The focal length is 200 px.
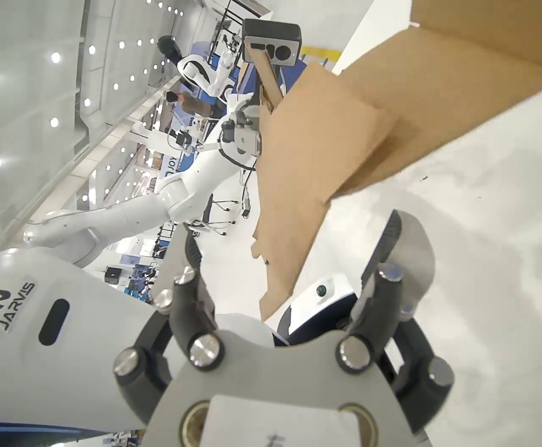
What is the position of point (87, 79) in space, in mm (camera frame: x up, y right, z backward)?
(2924, -4134, -4061)

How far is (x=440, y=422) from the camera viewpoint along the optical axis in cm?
20.8

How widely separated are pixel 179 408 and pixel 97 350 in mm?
381

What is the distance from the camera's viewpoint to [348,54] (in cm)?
55.0

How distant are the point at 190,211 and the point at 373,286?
58.6 centimetres

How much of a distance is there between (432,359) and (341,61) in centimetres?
71.3

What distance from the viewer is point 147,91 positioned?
6010 mm

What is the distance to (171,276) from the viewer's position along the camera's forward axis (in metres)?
0.089

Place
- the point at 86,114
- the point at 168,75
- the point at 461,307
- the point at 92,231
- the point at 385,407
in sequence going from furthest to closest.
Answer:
the point at 168,75, the point at 86,114, the point at 92,231, the point at 461,307, the point at 385,407

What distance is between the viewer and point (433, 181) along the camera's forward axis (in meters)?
0.291

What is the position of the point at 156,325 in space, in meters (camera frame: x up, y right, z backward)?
(-0.045, -0.048, -0.079)

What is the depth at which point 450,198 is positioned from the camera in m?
0.267

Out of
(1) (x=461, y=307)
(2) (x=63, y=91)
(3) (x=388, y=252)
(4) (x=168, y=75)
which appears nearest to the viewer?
(3) (x=388, y=252)

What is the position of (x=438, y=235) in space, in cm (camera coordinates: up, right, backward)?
(-3.0, 21.9, -26.9)

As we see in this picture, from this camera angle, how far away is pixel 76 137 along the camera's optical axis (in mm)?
4302

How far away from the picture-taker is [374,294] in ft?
0.237

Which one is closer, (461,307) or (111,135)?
(461,307)

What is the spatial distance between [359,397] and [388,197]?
35.2cm

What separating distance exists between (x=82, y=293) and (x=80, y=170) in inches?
229.00

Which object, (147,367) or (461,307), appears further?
(461,307)

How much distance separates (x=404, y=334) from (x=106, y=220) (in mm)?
627

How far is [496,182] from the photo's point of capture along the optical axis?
22.8 cm
